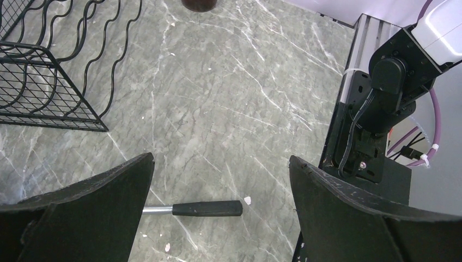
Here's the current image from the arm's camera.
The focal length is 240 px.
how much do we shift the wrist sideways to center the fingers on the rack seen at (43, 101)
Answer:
left: 25.3 cm
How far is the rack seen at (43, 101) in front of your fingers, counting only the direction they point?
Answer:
15.3 cm
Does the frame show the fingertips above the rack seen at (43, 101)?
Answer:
no
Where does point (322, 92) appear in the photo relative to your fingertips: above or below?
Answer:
above
